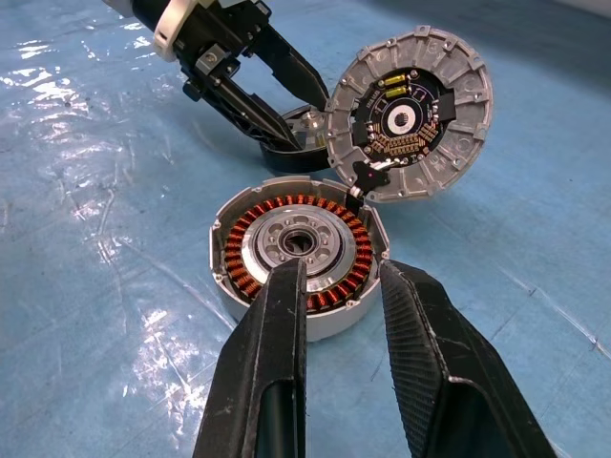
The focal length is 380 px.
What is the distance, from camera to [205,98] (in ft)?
0.793

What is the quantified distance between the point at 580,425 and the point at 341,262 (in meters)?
0.124

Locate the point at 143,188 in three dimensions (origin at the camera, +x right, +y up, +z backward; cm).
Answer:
(-11.1, 3.0, -26.7)

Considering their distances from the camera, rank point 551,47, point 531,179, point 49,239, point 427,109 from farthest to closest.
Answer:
point 551,47 > point 531,179 > point 49,239 > point 427,109

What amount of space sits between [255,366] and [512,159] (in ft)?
0.936

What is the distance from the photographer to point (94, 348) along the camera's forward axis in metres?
0.188

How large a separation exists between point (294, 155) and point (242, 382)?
0.206 m

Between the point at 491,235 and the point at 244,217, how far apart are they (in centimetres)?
15.1

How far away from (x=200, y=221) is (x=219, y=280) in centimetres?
7.8

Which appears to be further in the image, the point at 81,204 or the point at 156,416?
the point at 81,204

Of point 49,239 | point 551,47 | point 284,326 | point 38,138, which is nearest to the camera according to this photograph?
point 284,326

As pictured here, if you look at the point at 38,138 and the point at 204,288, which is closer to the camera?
the point at 204,288

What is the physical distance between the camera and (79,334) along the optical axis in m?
0.193

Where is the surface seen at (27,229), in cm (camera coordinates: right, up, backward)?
(-17.7, 0.1, -24.2)

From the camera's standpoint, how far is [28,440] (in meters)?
0.161

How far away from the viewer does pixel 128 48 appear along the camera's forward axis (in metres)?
0.420

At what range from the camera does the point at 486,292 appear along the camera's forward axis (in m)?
0.206

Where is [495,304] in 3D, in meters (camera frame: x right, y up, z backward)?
(0.105, -0.040, -0.201)

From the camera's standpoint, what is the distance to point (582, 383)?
0.173 meters

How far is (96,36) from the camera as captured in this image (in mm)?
443

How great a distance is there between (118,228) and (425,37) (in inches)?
8.32

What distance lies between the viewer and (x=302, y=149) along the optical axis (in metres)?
0.256

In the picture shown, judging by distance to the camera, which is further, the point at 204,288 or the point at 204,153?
the point at 204,153
